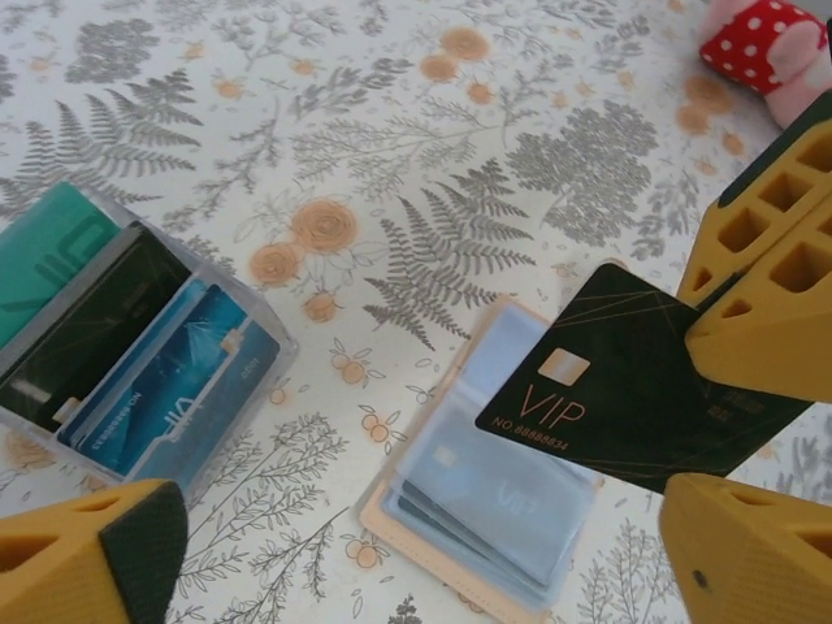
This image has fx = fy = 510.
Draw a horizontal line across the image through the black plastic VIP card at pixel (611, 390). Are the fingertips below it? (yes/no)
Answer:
Yes
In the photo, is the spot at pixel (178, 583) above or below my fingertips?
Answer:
Below
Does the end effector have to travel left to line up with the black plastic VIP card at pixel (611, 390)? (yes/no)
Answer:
No
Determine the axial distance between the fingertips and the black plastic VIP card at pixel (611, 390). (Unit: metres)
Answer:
0.042
